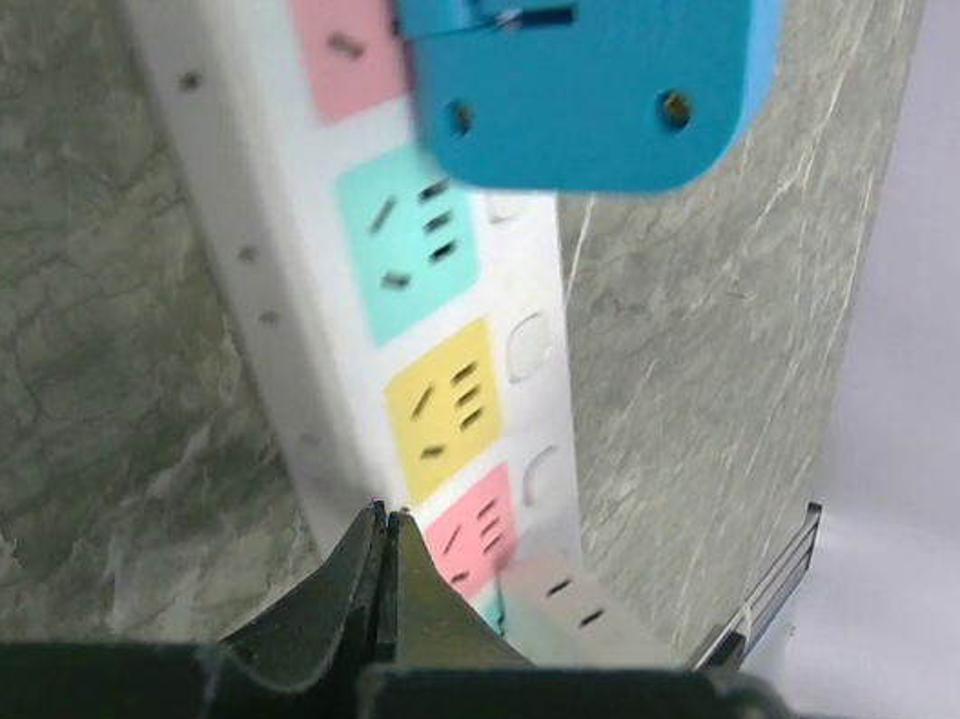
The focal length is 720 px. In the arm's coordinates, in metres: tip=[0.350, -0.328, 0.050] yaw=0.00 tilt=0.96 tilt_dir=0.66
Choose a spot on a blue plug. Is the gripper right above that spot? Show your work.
Blue plug: pixel (543, 95)
Spot straight below the gripper: (311, 491)
Gap right in the image ≈ 0.014 m
Gap up in the image ≈ 0.082 m
Image right, in the arm's axes = (cos(yaw), sin(yaw)) = (cos(0.00), sin(0.00)) = (1.000, 0.000)
Image up, in the arm's axes = (-sin(yaw), cos(yaw)) = (0.000, 1.000)
Move = gap right * image right + gap up * image up = 0.014 * (1.000, 0.000) + 0.082 * (0.000, 1.000) = (0.014, 0.082) m
New position = tip + move = (0.350, -0.328) + (0.014, 0.082) = (0.364, -0.246) m
Distance to move = sqrt(0.014^2 + 0.082^2) = 0.083 m
Lined up (within 0.02 m)? 0.083 >= 0.02, so no
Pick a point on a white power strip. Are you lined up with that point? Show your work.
White power strip: pixel (394, 295)
Spot straight below the gripper: (311, 491)
Gap right in the image ≈ 0.007 m
Gap up in the image ≈ 0.047 m
Image right, in the arm's axes = (cos(yaw), sin(yaw)) = (cos(0.00), sin(0.00)) = (1.000, 0.000)
Image up, in the arm's axes = (-sin(yaw), cos(yaw)) = (0.000, 1.000)
Move = gap right * image right + gap up * image up = 0.007 * (1.000, 0.000) + 0.047 * (0.000, 1.000) = (0.007, 0.047) m
New position = tip + move = (0.350, -0.328) + (0.007, 0.047) = (0.357, -0.281) m
Distance to move = sqrt(0.007^2 + 0.047^2) = 0.048 m
Lined up (within 0.02 m)? 0.048 >= 0.02, so no
